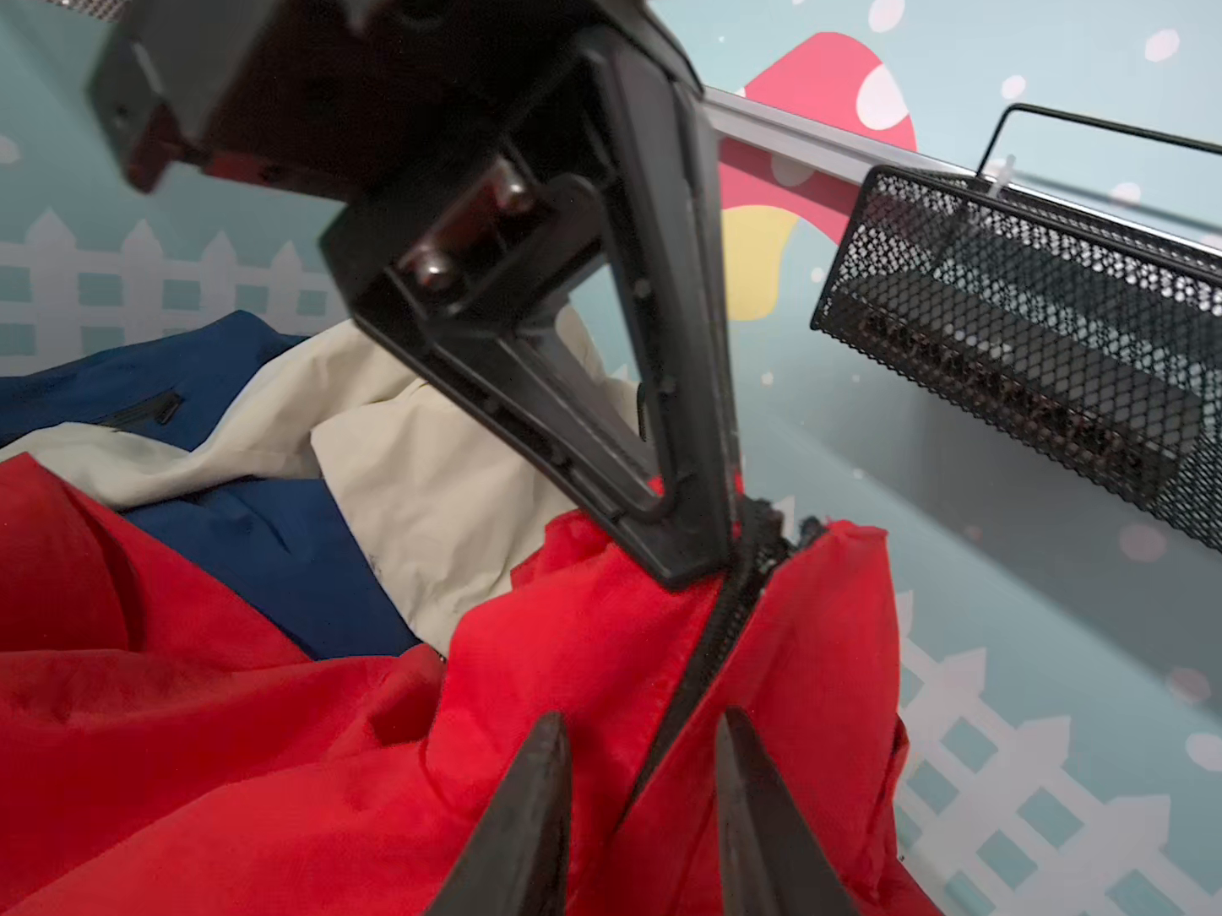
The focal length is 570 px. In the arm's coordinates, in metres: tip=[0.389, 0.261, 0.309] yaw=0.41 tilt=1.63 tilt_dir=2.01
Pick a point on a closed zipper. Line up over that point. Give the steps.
Closed zipper: at (715, 634)
Where the gripper would land: (636, 780)
Offset right in the image: about 0.007 m
Offset up in the image: about 0.013 m
Image right, in the arm's axes = (cos(yaw), sin(yaw)) = (cos(0.41), sin(0.41)) = (0.917, 0.399)
Image up, in the arm's axes = (-sin(yaw), cos(yaw)) = (-0.399, 0.917)
Move = offset right * image right + offset up * image up = 0.007 * (0.917, 0.399) + 0.013 * (-0.399, 0.917) = (0.001, 0.015) m
Target = tip + move = (0.389, 0.261) + (0.001, 0.015) = (0.390, 0.276) m
Length of the move = sqrt(0.001^2 + 0.015^2) = 0.015 m
Already lined up (within 0.02 m)? 0.015 < 0.02, so yes
